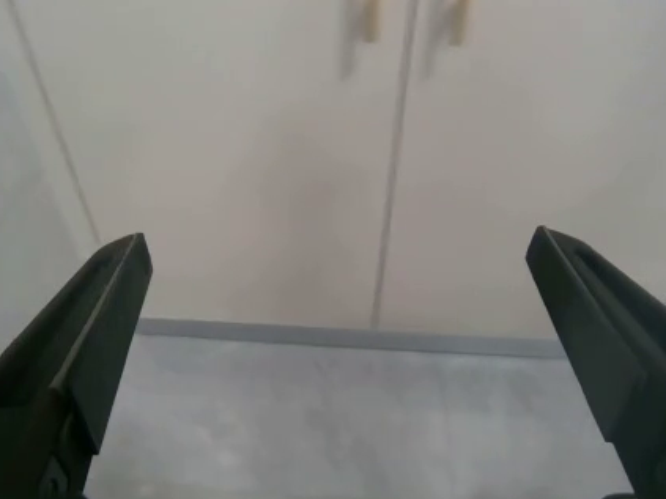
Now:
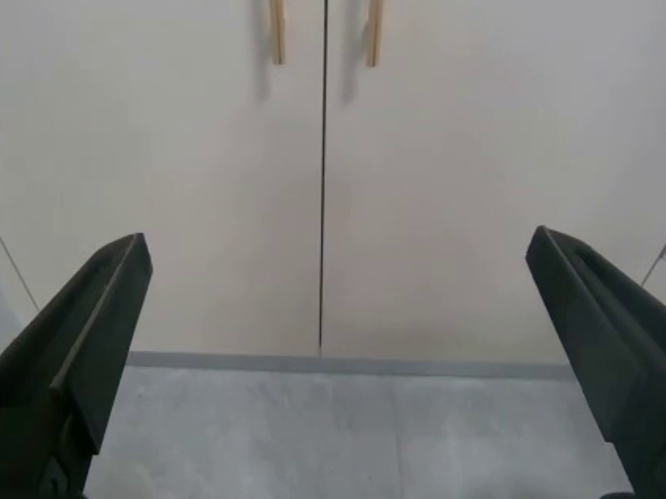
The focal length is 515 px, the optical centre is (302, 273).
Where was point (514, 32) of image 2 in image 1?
[590, 13]
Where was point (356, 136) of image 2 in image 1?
[431, 111]
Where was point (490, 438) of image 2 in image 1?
[535, 415]
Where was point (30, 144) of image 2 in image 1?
[124, 113]
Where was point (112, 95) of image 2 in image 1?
[207, 67]
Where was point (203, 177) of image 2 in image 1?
[282, 148]
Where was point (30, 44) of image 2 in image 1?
[137, 18]
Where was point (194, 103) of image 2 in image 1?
[282, 76]
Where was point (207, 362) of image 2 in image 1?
[259, 336]
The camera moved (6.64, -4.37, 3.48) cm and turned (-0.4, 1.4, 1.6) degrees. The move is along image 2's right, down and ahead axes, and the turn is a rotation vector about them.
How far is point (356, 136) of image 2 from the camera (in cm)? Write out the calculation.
Match in image 1: (431, 111)
Lens distortion: small
With the camera's turn undone = (431, 111) rotated by (0.4, -1.4, -1.6) degrees = (413, 105)
Shift in x = 413 - 356 = 57 px
Pixels from centre = 413 - 302 = 111 px
Depth = (focal length * move right - pixels from centre * move ahead) / shift = (515 * 6.64 - 111 * 3.48) / 57 = (3419.6 - 386.28) / 57 = 3033.32 / 57 = 53.2 cm
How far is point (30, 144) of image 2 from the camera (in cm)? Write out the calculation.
Match in image 1: (124, 113)
Lens distortion: small
With the camera's turn undone = (124, 113) rotated by (0.4, -1.4, -1.6) degrees = (105, 113)
Shift in x = 105 - 30 = 75 px
Pixels from centre = 105 - 302 = -197 px
Depth = (focal length * move right - pixels from centre * move ahead) / shift = (515 * 6.64 - (-197) * 3.48) / 75 = (3419.6 - (-685.56)) / 75 = 4105.16 / 75 = 54.7 cm
